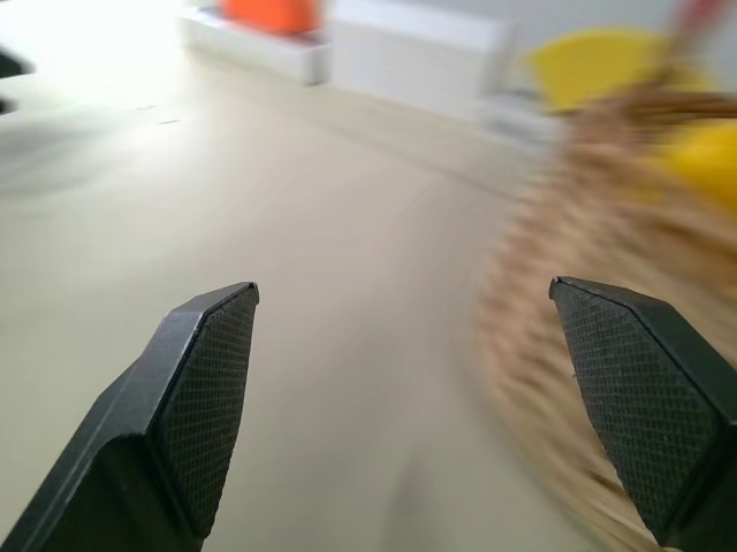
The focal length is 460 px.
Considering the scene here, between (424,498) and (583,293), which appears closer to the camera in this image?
(583,293)

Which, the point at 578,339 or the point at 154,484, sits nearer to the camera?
the point at 154,484

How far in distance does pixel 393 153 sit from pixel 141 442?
33.8cm

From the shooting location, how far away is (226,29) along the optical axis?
1.606 feet

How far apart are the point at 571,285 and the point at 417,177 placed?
0.25 m

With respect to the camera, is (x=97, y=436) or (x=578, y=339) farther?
(x=578, y=339)

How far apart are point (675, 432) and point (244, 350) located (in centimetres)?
7.4

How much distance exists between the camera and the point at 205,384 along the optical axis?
7.0cm

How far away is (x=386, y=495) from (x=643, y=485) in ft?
0.31

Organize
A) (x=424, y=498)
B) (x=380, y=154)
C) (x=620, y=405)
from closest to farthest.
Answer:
(x=620, y=405) → (x=424, y=498) → (x=380, y=154)

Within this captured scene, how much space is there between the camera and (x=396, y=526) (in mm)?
142

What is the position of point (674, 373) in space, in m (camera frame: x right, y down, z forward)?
(0.044, 0.014, 0.064)

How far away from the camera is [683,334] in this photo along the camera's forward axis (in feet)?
0.22

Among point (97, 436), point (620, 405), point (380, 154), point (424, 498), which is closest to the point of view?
point (97, 436)

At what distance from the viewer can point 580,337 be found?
91 mm

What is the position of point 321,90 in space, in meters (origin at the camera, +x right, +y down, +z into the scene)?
(-0.042, -0.191, 0.467)

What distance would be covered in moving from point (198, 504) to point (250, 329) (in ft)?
0.12

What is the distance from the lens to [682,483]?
62 mm

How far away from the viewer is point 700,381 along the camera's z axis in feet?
0.20

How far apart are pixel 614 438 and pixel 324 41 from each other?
1.521ft

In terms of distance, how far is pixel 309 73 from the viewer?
46.2 cm

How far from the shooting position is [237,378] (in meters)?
0.09

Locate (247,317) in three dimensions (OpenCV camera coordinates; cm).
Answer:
(-2.4, 0.9, 9.5)
